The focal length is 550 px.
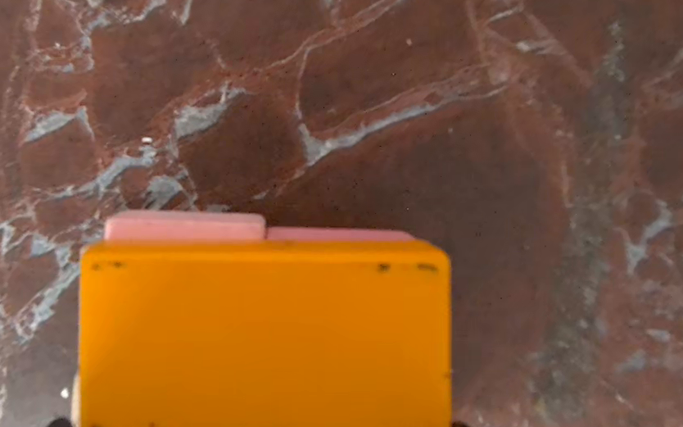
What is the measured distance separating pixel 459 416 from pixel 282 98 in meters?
0.08

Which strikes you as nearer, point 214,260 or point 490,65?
point 214,260

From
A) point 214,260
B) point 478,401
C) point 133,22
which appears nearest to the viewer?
point 214,260

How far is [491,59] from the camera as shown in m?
0.13

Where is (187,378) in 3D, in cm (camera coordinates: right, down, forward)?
(-2.4, 2.3, 8.7)

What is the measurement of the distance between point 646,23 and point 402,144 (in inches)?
2.48

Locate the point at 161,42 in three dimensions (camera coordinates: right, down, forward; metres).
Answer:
(-0.043, -0.038, 0.123)

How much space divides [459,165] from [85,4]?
95mm

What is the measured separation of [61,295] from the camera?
126 mm

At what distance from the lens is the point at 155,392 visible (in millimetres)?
87

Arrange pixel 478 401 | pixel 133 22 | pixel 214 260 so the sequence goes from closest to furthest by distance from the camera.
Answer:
pixel 214 260, pixel 133 22, pixel 478 401

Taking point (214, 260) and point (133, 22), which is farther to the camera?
point (133, 22)

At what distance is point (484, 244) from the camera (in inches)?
5.46

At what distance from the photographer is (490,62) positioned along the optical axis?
13.4 centimetres

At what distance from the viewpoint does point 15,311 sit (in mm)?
125

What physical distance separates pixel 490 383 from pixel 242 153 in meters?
0.08

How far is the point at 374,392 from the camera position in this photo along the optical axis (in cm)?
9.2

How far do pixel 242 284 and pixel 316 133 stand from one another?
52 mm

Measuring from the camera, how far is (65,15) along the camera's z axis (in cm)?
11.9

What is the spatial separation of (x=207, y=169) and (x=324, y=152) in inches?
1.09

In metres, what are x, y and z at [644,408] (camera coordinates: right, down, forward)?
(0.067, 0.040, 0.148)

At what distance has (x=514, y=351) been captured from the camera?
142 millimetres

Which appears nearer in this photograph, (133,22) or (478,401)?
(133,22)
